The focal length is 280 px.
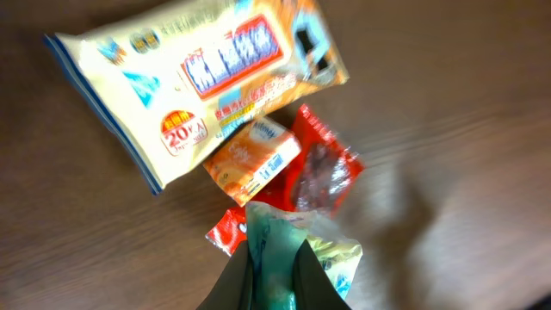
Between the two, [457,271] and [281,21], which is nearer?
[281,21]

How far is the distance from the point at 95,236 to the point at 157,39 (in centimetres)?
18.1

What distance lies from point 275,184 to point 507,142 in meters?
0.37

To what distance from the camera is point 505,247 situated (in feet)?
1.38

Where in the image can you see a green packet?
(274, 224)

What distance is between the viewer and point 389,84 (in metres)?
0.33

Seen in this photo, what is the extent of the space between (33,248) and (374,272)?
35.5cm

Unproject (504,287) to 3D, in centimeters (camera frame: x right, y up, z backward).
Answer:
(35.5, -20.4, -42.8)

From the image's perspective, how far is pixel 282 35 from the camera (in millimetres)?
245

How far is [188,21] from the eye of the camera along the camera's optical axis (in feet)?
0.73

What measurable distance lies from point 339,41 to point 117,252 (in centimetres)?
31.0

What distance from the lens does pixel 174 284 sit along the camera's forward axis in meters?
0.27

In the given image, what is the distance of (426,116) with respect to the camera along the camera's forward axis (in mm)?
353

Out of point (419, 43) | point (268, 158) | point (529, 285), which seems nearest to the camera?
point (268, 158)

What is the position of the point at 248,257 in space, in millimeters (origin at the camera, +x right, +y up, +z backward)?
(-8, -29, -79)

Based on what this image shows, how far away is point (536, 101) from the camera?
416mm

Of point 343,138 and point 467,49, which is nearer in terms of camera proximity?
point 343,138

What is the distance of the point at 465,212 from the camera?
388 millimetres
